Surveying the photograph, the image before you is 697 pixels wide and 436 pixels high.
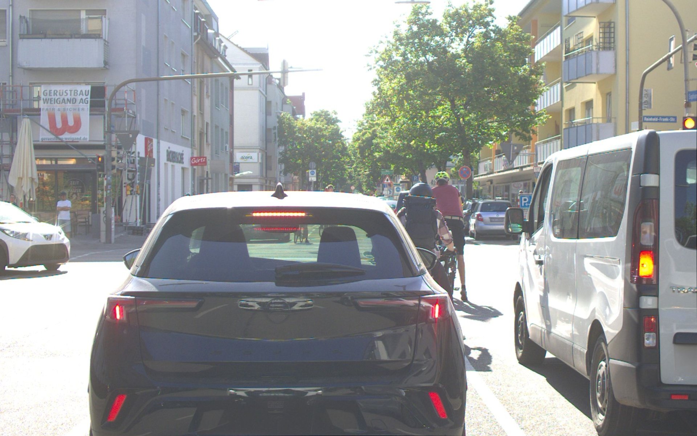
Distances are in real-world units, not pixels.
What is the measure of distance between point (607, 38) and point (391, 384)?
48.4m

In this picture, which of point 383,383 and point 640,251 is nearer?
point 383,383

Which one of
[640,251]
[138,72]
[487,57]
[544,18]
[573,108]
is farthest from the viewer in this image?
[544,18]

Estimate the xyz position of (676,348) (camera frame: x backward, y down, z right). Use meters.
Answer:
(-7.11, 0.77, 1.89)

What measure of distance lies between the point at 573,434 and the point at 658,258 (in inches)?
66.7

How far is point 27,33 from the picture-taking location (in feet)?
157

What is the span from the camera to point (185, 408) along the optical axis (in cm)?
545

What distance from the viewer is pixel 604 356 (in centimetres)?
818

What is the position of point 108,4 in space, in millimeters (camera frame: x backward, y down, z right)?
(-47787, -7966, -9121)

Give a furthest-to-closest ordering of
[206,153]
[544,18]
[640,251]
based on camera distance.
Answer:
[544,18] > [206,153] > [640,251]

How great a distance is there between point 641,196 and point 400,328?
2387 millimetres

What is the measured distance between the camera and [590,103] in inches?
2203

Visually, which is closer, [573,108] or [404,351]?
[404,351]

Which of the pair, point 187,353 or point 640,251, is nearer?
point 187,353

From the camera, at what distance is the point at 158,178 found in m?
47.1

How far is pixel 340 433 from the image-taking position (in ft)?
17.7

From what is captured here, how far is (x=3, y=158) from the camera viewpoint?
47.9 m

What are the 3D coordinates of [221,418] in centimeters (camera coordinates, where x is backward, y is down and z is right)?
(-530, 87, -53)

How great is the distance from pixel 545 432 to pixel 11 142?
4206 cm

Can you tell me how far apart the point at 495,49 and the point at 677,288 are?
47.9m

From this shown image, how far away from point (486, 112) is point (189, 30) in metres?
14.6

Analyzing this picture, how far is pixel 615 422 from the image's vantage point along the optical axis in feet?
25.3

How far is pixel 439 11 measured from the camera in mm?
57861
